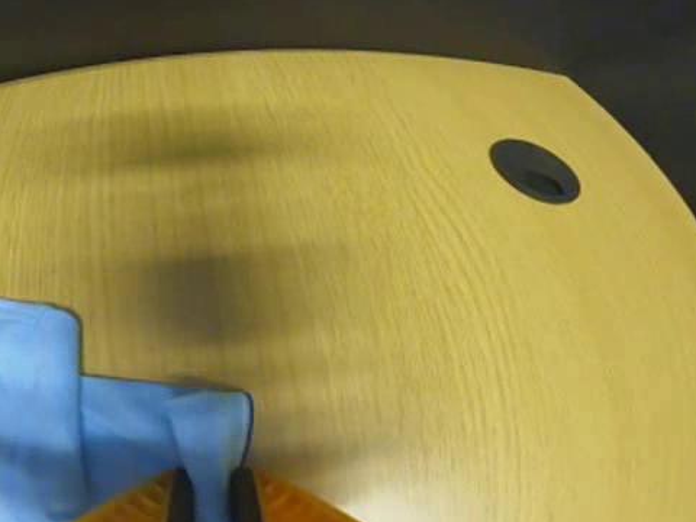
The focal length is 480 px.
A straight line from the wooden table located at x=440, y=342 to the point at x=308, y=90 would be 174 mm long.
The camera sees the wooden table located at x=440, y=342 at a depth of 189 mm.
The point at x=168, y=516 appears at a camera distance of 97 mm.
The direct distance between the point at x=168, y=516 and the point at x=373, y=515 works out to 78 mm.
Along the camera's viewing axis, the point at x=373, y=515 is 143 mm out.
